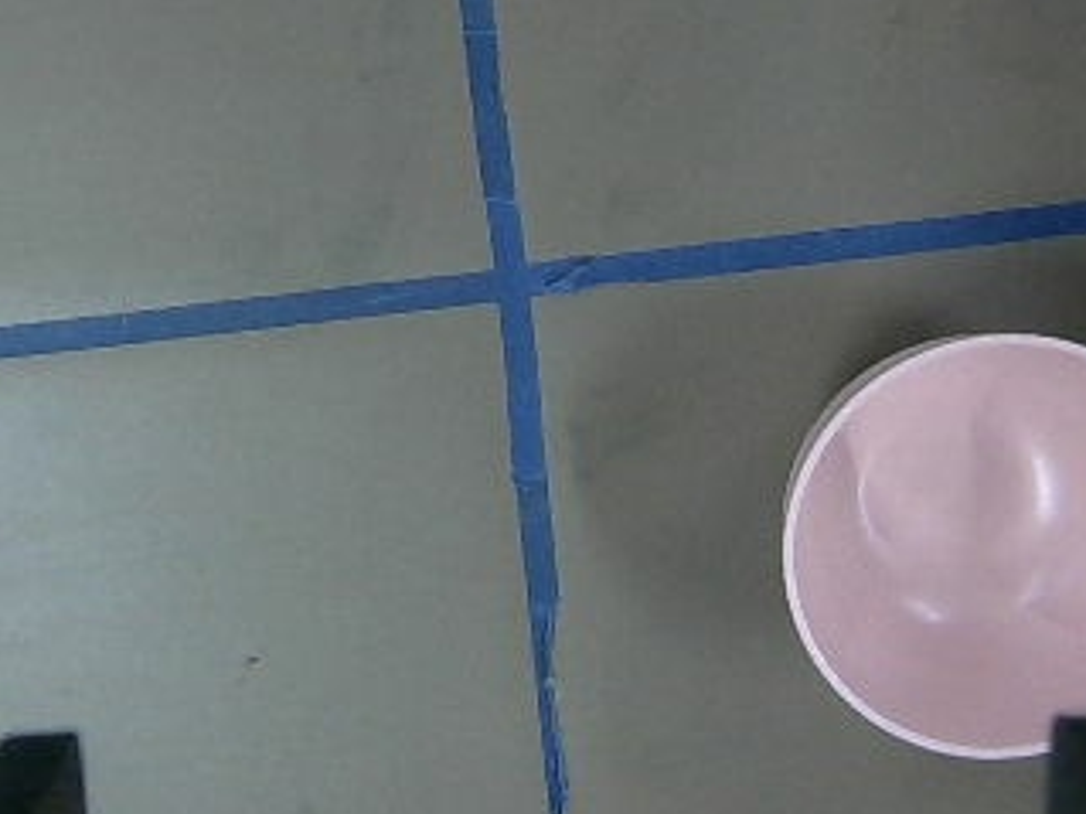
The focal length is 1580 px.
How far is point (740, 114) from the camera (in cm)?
47.1
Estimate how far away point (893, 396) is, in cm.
47.4
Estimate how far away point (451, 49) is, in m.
0.469
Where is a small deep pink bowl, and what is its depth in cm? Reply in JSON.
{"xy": [1002, 502], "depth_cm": 47.7}
